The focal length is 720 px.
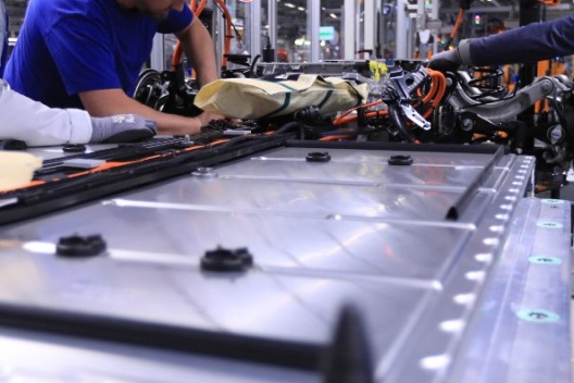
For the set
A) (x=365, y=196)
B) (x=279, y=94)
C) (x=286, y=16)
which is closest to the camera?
(x=365, y=196)

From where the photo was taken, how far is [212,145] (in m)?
1.90

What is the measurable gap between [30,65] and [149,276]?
2.05 m

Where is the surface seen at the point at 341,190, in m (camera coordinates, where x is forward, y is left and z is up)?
(1.42, -0.11, 0.00)

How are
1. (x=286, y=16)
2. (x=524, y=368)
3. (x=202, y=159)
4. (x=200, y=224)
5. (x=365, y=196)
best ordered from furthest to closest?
(x=286, y=16) > (x=202, y=159) > (x=365, y=196) > (x=200, y=224) > (x=524, y=368)

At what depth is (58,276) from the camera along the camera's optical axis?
814mm

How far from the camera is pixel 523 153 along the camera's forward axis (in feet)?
8.55

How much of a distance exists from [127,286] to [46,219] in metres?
0.39

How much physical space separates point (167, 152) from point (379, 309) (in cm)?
108

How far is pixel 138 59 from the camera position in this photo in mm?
2911

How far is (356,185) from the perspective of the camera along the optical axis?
1486mm

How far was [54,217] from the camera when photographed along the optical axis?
1135 millimetres

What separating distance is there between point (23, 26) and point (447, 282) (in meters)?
2.27

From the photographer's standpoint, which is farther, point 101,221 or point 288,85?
point 288,85

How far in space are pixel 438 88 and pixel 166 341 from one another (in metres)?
2.11

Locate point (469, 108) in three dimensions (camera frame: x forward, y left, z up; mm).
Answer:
(2566, -642, 294)

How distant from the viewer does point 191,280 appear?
0.82 meters

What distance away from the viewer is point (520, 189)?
65.5 inches

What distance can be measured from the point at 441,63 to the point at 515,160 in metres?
0.59

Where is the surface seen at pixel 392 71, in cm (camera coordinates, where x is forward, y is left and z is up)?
(262, -38, 43)

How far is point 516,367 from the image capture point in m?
0.79

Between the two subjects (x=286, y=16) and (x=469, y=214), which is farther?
(x=286, y=16)

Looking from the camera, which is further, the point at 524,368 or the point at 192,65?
the point at 192,65
